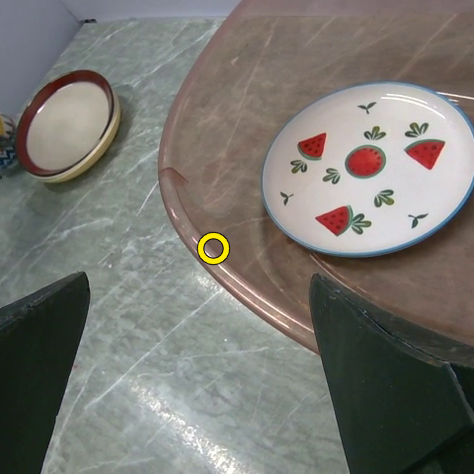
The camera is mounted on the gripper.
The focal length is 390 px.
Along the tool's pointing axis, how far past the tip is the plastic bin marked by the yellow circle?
8.2 centimetres.
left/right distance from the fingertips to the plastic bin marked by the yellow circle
0.7 centimetres to the right.
